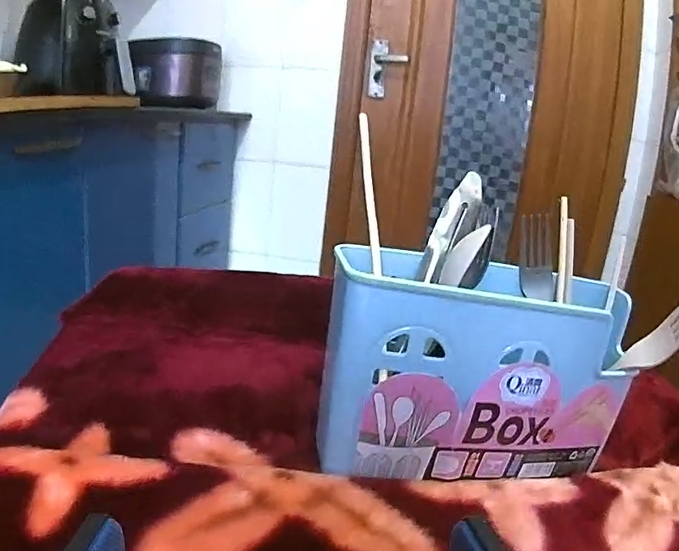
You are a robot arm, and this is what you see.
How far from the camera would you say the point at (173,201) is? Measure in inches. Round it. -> 45
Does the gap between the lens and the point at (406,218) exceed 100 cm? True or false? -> True
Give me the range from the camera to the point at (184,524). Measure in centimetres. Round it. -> 20
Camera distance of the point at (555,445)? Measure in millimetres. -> 272
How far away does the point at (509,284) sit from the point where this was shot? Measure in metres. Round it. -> 0.30
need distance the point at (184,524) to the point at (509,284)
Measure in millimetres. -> 229
